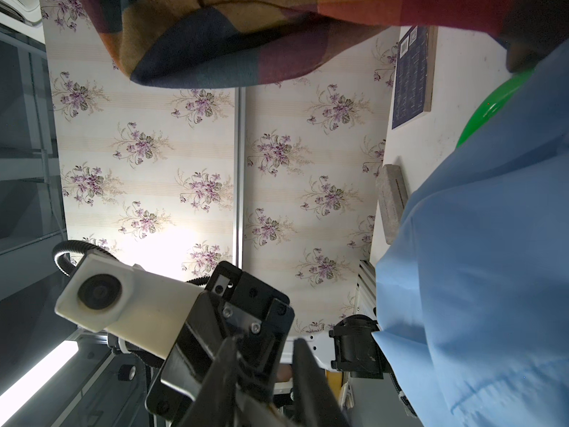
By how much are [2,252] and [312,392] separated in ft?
9.28

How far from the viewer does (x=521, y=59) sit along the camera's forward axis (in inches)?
7.33

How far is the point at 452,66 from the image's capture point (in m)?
0.42

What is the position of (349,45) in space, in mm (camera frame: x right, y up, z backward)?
(45, 110, -176)

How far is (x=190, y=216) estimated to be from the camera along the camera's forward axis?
736 mm

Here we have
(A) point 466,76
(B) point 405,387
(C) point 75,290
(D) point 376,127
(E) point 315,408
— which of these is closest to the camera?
(E) point 315,408

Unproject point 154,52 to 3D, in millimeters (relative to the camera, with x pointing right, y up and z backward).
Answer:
(-101, 117, -179)

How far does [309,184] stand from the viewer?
28.76 inches

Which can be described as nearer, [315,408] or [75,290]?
[315,408]

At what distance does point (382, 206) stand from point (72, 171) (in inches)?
34.44

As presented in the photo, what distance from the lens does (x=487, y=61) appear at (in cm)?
35.1

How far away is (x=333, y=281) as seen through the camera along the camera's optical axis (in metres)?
0.80

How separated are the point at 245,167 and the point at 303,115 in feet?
0.70

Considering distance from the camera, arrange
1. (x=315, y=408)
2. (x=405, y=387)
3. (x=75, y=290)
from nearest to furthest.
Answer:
(x=315, y=408)
(x=75, y=290)
(x=405, y=387)

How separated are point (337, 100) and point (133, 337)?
2.265 ft

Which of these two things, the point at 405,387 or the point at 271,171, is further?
the point at 271,171

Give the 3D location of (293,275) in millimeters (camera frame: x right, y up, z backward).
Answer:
(25, -186, -789)

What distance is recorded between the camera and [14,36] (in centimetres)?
149.0

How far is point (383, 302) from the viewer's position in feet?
0.77

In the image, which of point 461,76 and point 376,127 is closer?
point 461,76

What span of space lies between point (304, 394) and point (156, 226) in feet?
2.56

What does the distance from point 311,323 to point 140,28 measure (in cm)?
83.1

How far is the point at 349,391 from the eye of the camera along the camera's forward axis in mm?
803
